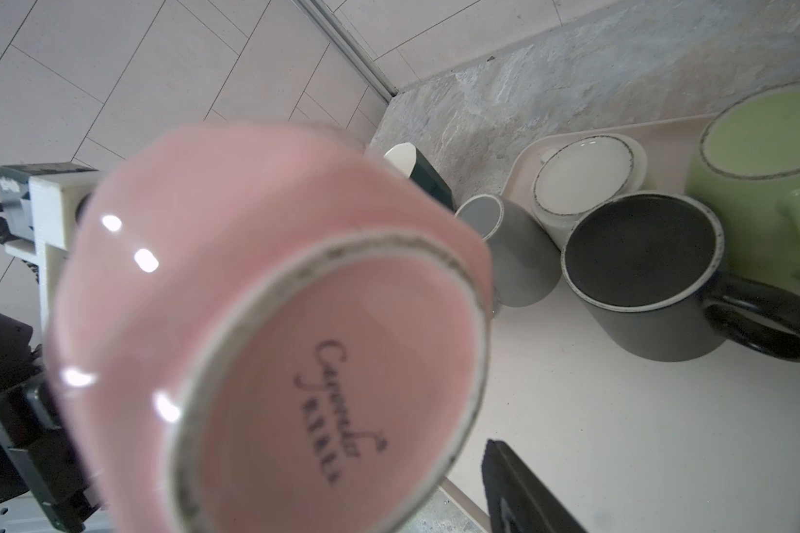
If something struck the black mug seen at (642,257) on its right as seen in the photo, would the black mug seen at (642,257) move toward the middle or the edge of the frame? Answer: the middle
If the black mug seen at (642,257) is the target, is a rightward correction in the camera view the wrong move? Answer: no
